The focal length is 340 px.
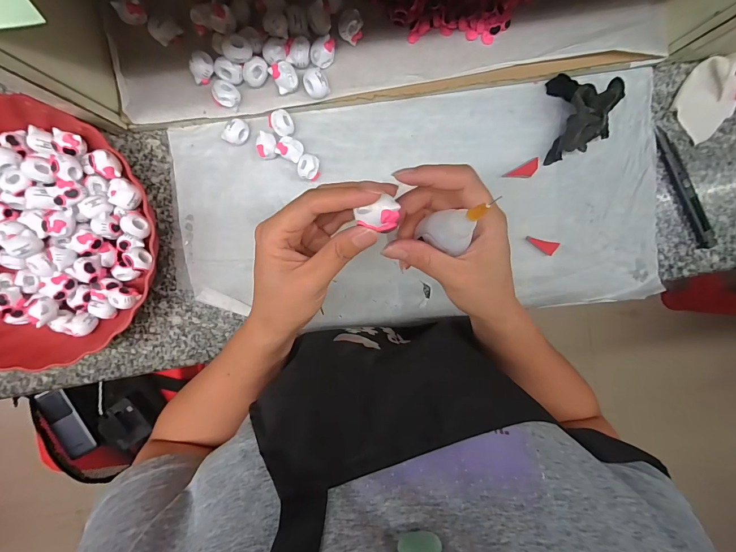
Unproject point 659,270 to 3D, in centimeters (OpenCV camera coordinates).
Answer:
(33.2, -0.7, 38.6)

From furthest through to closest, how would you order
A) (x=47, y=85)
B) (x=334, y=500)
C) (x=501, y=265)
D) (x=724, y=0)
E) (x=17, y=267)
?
(x=17, y=267), (x=724, y=0), (x=47, y=85), (x=501, y=265), (x=334, y=500)

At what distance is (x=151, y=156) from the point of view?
34.8 centimetres

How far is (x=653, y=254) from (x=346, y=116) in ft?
1.227

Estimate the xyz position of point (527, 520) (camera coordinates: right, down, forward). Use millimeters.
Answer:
(83, 127, 177)

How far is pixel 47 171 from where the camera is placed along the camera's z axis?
311 millimetres

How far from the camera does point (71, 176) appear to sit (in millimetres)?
313

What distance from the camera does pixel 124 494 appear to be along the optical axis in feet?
0.789

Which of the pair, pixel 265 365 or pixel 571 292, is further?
pixel 571 292

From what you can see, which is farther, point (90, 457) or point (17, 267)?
point (90, 457)

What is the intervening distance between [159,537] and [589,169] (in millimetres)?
474

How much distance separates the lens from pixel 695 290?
3.347ft

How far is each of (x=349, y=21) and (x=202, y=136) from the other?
0.180 meters

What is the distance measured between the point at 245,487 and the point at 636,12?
0.515 m

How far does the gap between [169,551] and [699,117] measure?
1.959ft

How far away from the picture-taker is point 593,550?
0.560ft

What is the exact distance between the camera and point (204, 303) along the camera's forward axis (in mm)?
367

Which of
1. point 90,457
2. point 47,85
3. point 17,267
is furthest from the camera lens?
point 90,457

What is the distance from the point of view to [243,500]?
0.182 metres

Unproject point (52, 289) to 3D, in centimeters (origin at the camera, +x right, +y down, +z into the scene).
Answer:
(-30.4, 1.3, 32.8)

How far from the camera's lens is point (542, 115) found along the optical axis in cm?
35.9

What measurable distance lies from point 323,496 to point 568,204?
1.198 feet

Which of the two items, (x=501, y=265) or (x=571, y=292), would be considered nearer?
(x=501, y=265)
